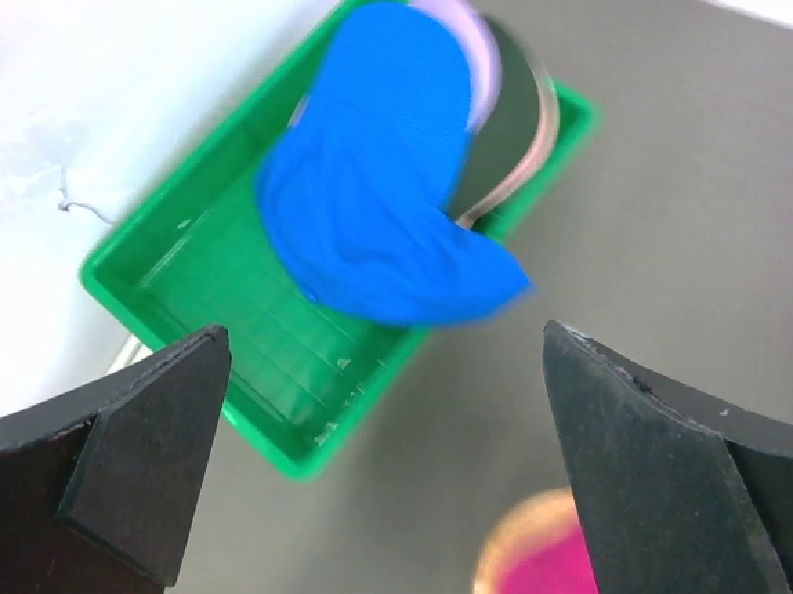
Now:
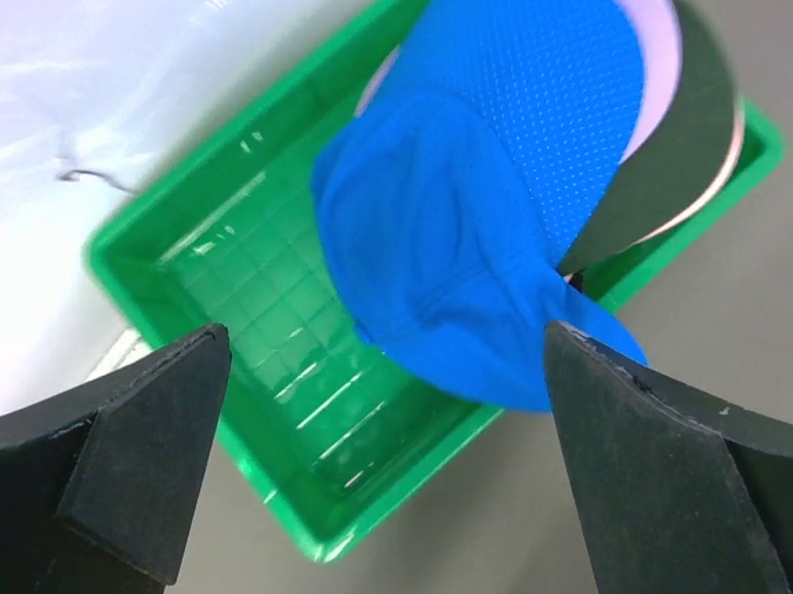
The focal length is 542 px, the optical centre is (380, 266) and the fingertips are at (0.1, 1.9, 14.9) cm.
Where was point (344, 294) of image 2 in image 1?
[296, 275]
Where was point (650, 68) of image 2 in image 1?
[477, 70]
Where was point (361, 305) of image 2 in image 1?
[312, 278]
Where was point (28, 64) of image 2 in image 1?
[38, 115]
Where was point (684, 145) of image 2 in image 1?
[515, 115]
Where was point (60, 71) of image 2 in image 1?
[60, 121]
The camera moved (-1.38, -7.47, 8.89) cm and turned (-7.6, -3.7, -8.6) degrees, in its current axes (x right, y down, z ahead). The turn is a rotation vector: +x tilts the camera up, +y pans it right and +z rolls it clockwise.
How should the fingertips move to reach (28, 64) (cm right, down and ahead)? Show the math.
Match in image 1: (38, 115)
Lens distortion: small
Corrected for the turn = (38, 115) rotated by (7.6, 3.7, 8.6) degrees = (100, -7)
Parallax in x = 100 - 28 = 72 px
Pixels from centre = 100 - 380 = -280 px
Depth = (focal length * move right - pixels from centre * move ahead) / parallax = (542 * (-1.38) - (-280) * 8.89) / 72 = (-747.96 - (-2489.2)) / 72 = 1741.24 / 72 = 24.2 cm
Right of the camera ≈ -16.0 cm
Down from the camera ≈ -9.2 cm
Offset = (right, down, depth) - fingertips = (-16.0, -9.2, 24.2) - (0.1, 1.9, 14.9) = (-16.1, -11.1, 9.3) cm
If I closed now, would that point be between the fingertips? no
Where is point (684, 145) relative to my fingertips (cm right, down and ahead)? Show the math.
Match in image 1: (515, 115)
Lens distortion: small
Corrected for the turn = (515, 115) rotated by (7.6, 3.7, 8.6) degrees = (588, 57)
Parallax in x = 588 - 684 = -96 px
Pixels from centre = 588 - 380 = 208 px
Depth = (focal length * move right - pixels from centre * move ahead) / parallax = (542 * (-1.38) - 208 * 8.89) / (-96) = (-747.96 - 1849.12) / (-96) = -2597.08 / (-96) = 27.1 cm
Right of the camera ≈ 15.4 cm
Down from the camera ≈ -6.1 cm
Offset = (right, down, depth) - fingertips = (15.4, -6.1, 27.1) - (0.1, 1.9, 14.9) = (15.3, -8.0, 12.2) cm
If I closed now, would that point be between the fingertips? no
